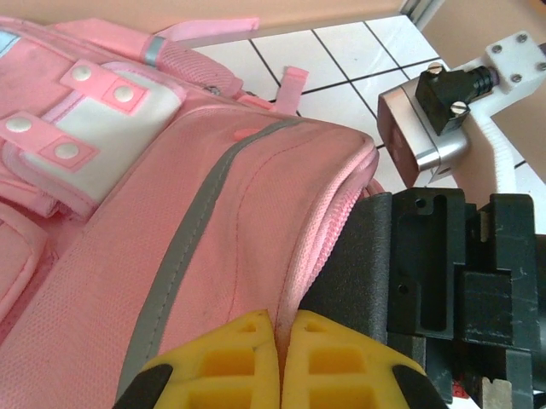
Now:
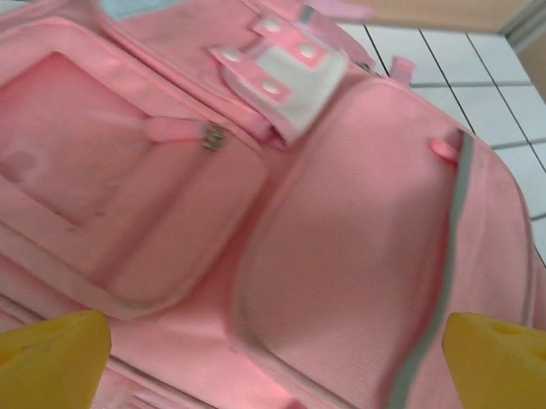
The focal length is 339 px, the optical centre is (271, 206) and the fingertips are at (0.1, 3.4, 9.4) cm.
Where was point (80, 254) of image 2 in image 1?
out of view
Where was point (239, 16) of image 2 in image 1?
[51, 69]
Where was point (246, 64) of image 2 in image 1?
[38, 131]
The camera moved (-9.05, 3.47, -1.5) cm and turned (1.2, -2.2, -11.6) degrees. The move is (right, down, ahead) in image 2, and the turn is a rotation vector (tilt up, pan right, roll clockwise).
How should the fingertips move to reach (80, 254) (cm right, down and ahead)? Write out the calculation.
Same point in image 1: out of view, so can't triangulate
Estimated depth ~ 15.3 cm
Right of the camera = (x - centre x) * depth / focal length = (80 - 271) * 15.3 / 339 = -8.6 cm
Down from the camera = (y - centre y) * depth / focal length = (254 - 206) * 15.3 / 339 = 2.2 cm
From the fingertips = (right, down, depth) - fingertips = (-8.6, 2.2, 15.3) - (0.1, 3.4, 9.4) = (-8.7, -1.2, 5.9) cm
Between the fingers? no
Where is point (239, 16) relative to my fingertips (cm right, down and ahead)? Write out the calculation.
Same point in image 1: (51, 69)
Lens distortion: small
Without the rotation = (51, 69) rotated by (-1.2, 2.2, 11.6) degrees = (101, 41)
Shift in x = 101 - 239 = -138 px
Pixels from centre = 101 - 271 = -170 px
Depth = (focal length * move right - pixels from centre * move ahead) / shift = (339 * (-9.05) - (-170) * (-1.5)) / (-138) = (-3067.95 - 255) / (-138) = -3322.95 / (-138) = 24.1 cm
Right of the camera ~ -2.3 cm
Down from the camera ~ -13.7 cm
From the fingertips = (right, down, depth) - fingertips = (-2.3, -13.7, 24.1) - (0.1, 3.4, 9.4) = (-2.4, -17.1, 14.7) cm
Between the fingers? no
